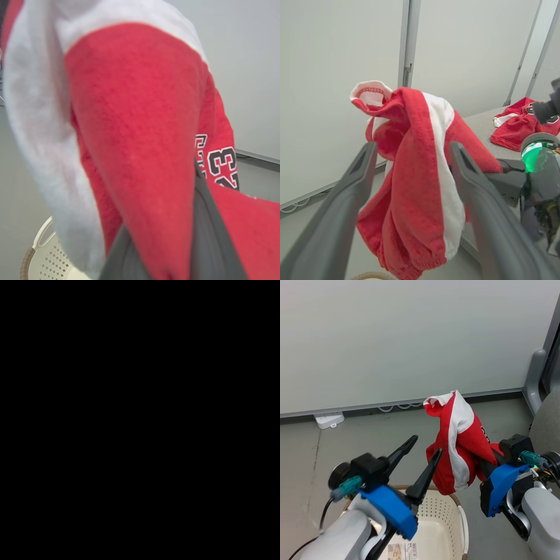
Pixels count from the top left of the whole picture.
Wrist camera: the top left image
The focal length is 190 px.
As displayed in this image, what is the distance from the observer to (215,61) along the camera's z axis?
0.495m

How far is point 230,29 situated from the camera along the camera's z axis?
1.413 feet

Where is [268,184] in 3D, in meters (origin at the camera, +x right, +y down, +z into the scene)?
(0.448, 0.160, 0.603)

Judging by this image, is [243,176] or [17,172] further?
[17,172]

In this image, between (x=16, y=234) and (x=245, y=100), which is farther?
(x=16, y=234)

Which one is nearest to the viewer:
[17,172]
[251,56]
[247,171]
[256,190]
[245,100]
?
[251,56]

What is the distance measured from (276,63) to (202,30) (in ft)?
0.672

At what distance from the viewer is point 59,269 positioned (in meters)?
0.464

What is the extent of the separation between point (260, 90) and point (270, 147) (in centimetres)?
20.9

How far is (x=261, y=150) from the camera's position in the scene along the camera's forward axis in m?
0.588

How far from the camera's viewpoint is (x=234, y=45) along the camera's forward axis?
1.464ft

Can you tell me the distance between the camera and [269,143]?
55.7 cm

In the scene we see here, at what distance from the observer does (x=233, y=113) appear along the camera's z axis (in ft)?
1.845

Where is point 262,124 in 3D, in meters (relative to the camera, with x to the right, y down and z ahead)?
(0.376, -0.050, 0.529)

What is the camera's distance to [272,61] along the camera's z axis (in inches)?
16.54

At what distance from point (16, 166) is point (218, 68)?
0.802 metres

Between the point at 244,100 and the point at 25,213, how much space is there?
0.749m

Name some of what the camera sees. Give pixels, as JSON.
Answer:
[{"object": "cloth", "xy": [146, 155]}]
